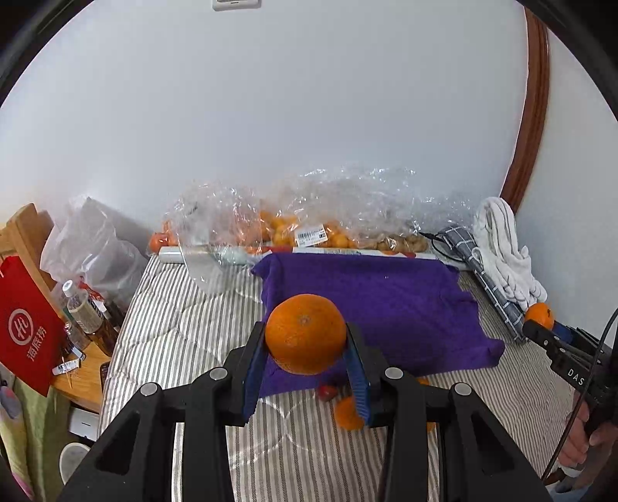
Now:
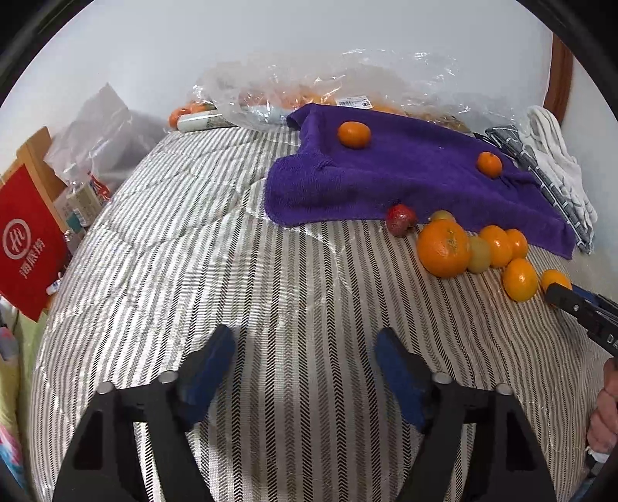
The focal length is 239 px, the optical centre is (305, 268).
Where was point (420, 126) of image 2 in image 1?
[369, 260]
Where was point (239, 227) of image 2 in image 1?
hidden
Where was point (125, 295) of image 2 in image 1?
hidden
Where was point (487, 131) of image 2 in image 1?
[440, 233]
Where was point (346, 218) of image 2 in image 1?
[292, 390]
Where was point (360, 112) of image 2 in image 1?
[315, 259]
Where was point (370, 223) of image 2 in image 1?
[307, 391]
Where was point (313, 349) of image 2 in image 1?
[272, 471]
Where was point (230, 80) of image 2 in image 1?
[200, 216]
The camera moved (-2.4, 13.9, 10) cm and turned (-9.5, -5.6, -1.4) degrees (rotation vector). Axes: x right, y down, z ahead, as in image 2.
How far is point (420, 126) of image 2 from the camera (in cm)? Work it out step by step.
Match in image 1: (369, 260)
Lens distortion: too large to triangulate
Depth ≈ 28.0 cm
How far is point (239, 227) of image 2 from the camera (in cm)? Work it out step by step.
Match in image 1: hidden, so can't triangulate
Depth ≈ 17.0 cm
